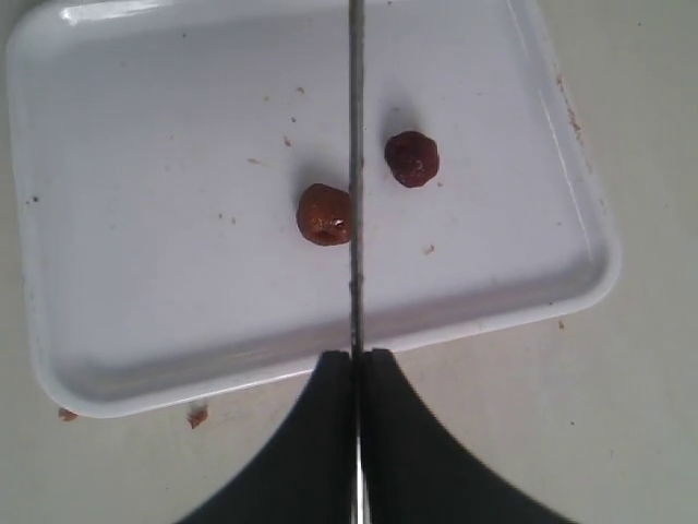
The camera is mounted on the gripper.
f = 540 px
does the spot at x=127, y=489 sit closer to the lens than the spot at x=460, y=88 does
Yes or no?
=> yes
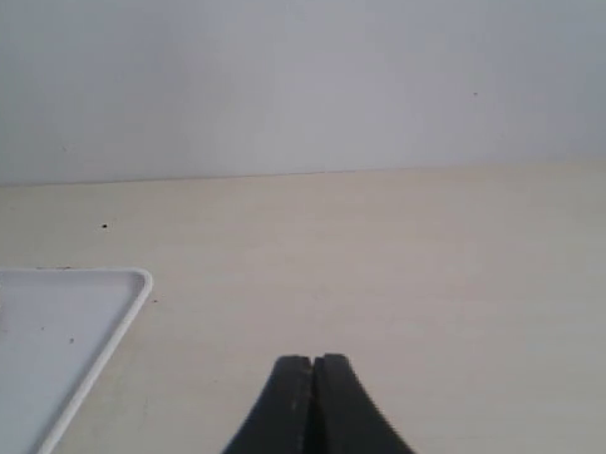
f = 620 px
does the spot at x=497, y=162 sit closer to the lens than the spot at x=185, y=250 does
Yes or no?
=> no
